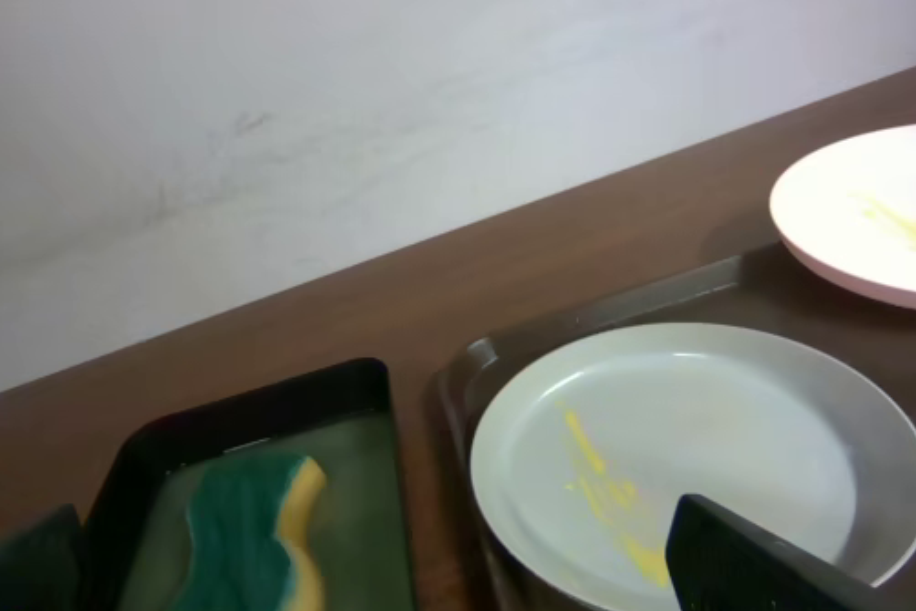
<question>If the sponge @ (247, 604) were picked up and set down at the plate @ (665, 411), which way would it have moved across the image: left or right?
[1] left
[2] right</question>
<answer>2</answer>
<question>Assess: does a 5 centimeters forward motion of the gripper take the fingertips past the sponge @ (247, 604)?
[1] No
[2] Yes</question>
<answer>1</answer>
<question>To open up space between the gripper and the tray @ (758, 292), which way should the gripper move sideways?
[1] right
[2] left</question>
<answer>2</answer>
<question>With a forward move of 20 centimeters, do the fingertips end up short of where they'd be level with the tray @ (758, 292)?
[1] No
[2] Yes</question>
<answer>2</answer>
